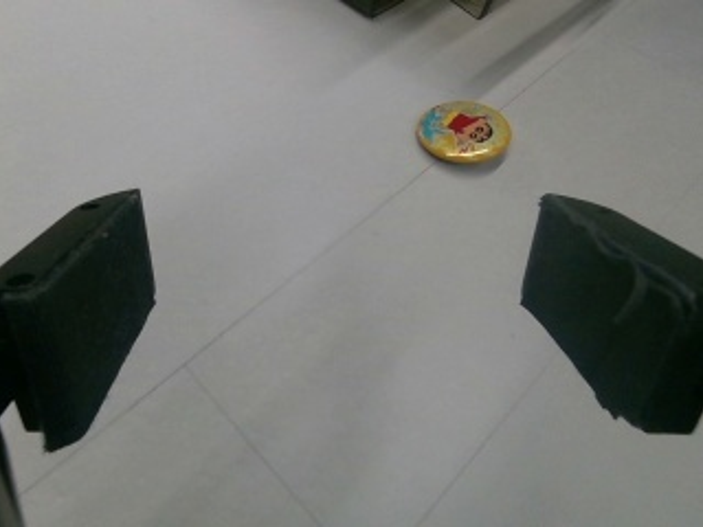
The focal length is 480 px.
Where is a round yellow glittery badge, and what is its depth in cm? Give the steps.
Pixel: (464, 130)
Opposite edges: (418, 131), (510, 131)
Span in pixels = 510 - 418 = 92 px
Actual span: about 4.3 cm
Depth = focal length * actual span / span in pixels = 480 * 4.3 / 92 = 22.4 cm
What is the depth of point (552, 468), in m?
0.16
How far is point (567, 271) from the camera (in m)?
0.09
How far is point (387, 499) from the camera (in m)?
0.15
